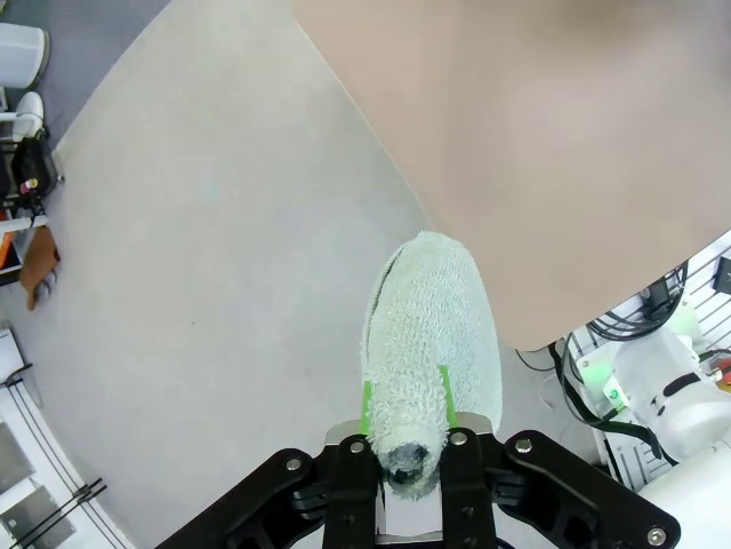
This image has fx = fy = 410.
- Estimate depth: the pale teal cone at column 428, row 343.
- Approx. 5.7 in.
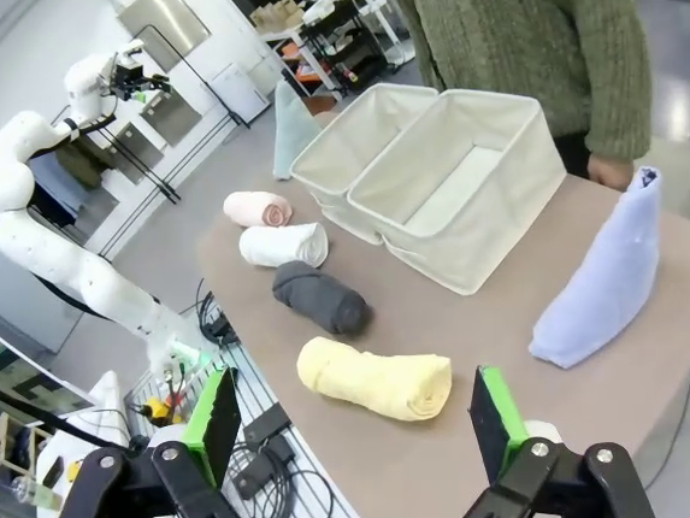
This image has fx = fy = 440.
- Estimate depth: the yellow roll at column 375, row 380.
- Approx. 20.9 in.
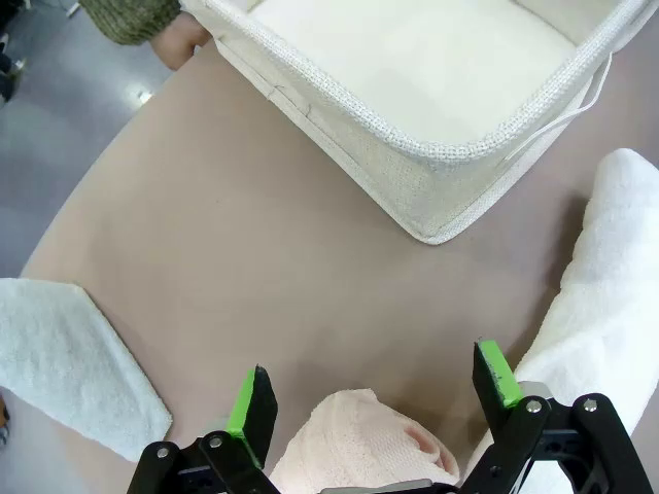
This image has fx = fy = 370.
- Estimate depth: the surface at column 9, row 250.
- Approx. 65.5 in.
